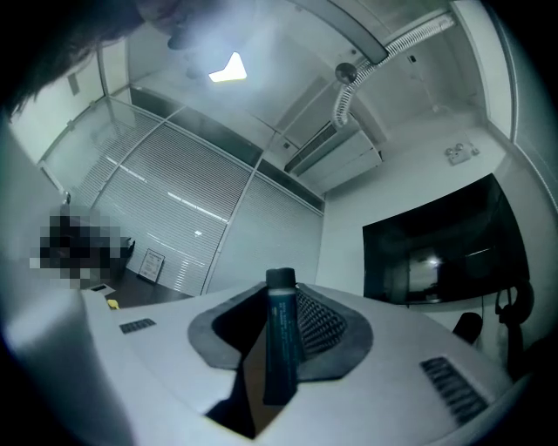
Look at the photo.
Between the surface at <348, 239> and the surface at <235, 275>, what's closest to the camera?
Answer:
the surface at <235, 275>
Does the surface at <390, 242> lie beyond 0.6 meters of the camera? Yes or no?
Answer:
yes
Does the surface at <221, 246> lie beyond 0.7 meters of the camera? Yes or no?
Answer:
yes
Tell which is farther away: the surface at <178, 293> or the surface at <357, 284>.
Answer:
the surface at <357, 284>
What's the range from the camera to the surface at <392, 231>?
Answer:
0.928 meters
The surface at <348, 239> and the surface at <392, 231>: distance?
Answer:
0.666 meters
